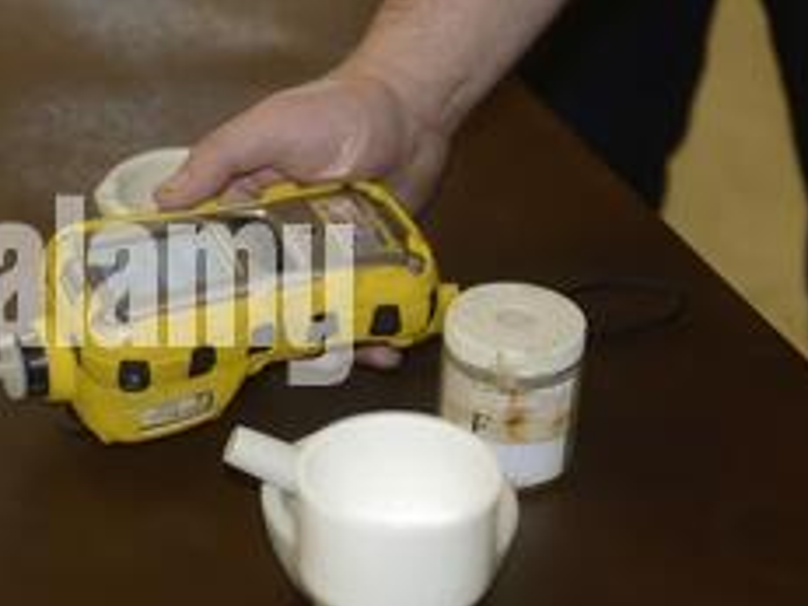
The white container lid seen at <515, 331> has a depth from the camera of 138 centimeters.
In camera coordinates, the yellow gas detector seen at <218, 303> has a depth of 140 centimeters.
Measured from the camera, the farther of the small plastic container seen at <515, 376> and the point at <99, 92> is the point at <99, 92>.
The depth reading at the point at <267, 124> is 153 centimeters.
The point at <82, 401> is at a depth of 140 centimeters.
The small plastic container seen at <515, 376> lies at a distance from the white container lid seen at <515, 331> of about 2 centimeters.
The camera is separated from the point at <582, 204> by 160 centimeters.
